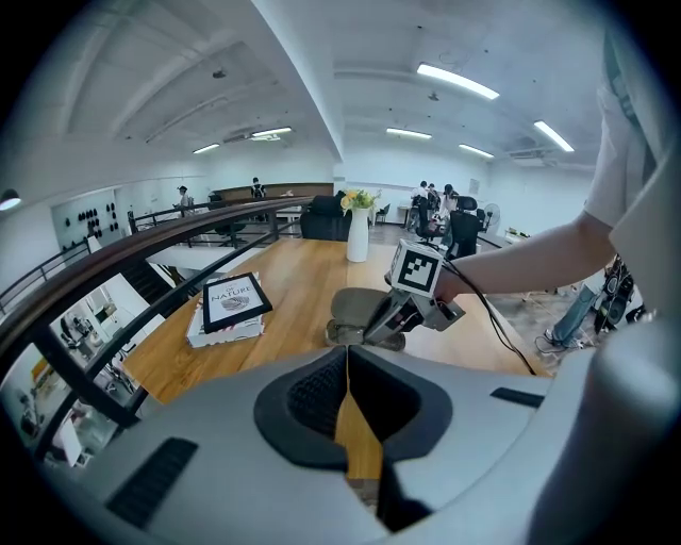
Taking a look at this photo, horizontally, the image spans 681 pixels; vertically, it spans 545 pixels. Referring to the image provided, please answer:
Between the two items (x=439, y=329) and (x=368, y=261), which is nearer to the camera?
(x=439, y=329)

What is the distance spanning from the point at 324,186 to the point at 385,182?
6.475 feet

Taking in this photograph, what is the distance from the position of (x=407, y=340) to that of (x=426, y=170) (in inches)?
231.60

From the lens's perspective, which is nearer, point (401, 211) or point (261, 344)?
point (261, 344)

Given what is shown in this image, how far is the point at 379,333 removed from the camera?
272 millimetres

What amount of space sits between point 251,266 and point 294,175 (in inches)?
204.41

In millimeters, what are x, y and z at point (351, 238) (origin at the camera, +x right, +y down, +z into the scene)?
(38, -145, 724)

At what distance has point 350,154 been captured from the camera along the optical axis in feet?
14.017

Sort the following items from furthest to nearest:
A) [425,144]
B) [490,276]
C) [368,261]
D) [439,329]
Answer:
[425,144] → [368,261] → [439,329] → [490,276]

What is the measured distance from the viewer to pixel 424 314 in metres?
0.236

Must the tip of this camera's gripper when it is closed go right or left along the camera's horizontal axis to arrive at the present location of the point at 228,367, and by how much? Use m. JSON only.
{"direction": "left", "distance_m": 0.225}

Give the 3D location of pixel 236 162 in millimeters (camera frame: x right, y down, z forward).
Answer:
(-3641, -3706, 4282)

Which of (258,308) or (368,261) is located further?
(368,261)

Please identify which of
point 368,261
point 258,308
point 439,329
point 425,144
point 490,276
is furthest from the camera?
point 425,144

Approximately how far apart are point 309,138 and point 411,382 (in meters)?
5.868

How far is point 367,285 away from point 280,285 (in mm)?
291

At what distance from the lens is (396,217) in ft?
17.038

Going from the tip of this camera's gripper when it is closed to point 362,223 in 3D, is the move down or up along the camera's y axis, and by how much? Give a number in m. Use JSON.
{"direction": "up", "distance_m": 0.266}

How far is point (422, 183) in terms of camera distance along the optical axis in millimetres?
4413

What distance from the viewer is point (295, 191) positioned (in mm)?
4840

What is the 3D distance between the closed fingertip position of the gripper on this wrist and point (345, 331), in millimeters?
238

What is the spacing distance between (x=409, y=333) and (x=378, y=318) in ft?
0.399

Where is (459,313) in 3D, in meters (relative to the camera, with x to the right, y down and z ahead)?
(0.208, 0.077, 0.248)

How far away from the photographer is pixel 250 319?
1.033 feet

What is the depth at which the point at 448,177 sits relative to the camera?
14.539 feet

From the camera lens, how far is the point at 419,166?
4.352 m

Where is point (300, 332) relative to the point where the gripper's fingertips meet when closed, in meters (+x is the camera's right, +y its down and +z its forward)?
(-0.103, 0.085, 0.229)
